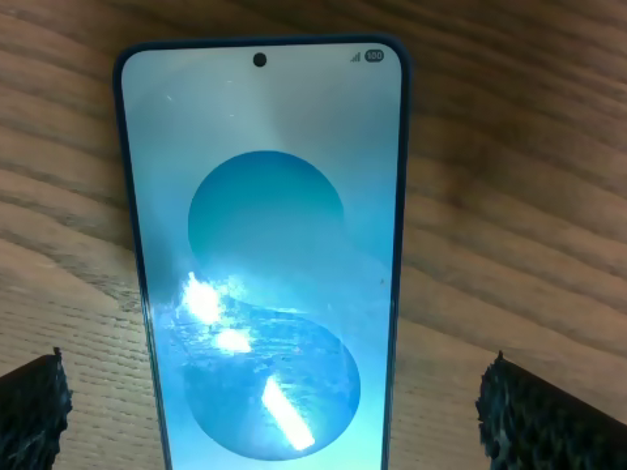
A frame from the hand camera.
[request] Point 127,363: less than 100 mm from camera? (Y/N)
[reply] N
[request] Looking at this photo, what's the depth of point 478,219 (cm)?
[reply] Approx. 13.1 cm
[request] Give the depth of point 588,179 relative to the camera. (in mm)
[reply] Approx. 131 mm
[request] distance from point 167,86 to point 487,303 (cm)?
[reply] Approx. 11.5 cm
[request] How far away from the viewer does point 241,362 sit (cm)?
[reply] Approx. 12.8 cm
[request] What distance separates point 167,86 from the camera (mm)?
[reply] Approx. 103 mm
